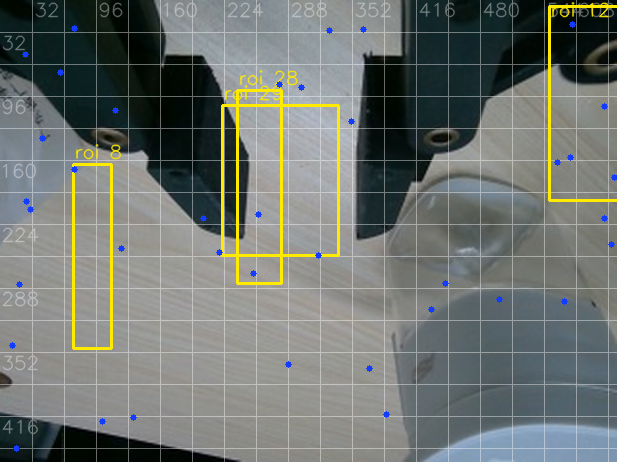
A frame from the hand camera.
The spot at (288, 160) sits 19 centimetres from the camera.
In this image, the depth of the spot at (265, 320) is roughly 29 centimetres.
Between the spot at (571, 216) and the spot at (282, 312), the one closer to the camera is the spot at (571, 216).
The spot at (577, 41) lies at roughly 5 centimetres from the camera.
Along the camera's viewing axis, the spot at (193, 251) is 24 centimetres out.
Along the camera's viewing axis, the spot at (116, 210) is 22 centimetres out.
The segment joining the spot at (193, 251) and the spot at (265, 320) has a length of 8 centimetres.
